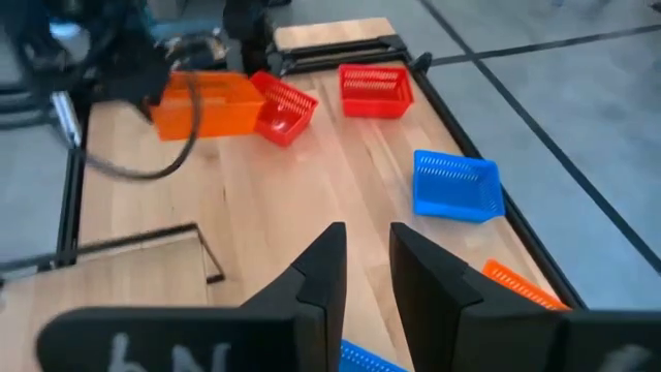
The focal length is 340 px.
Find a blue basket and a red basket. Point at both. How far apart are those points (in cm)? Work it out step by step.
Blue basket: at (458, 192), depth ≈ 64.0 cm
Red basket: at (375, 88), depth ≈ 75.6 cm
Offset in the image plane ≈ 27.2 cm
Depth offset = 75.6 - 64.0 = 11.6 cm
Straight-line distance = √(offset in the image plane² + depth offset²) = √(27.2² + 11.6²) = 29.6 cm
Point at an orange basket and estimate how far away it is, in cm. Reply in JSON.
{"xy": [501, 270], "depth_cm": 51.7}
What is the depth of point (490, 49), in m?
2.28
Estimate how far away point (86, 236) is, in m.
0.53
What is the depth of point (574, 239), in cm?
151.9
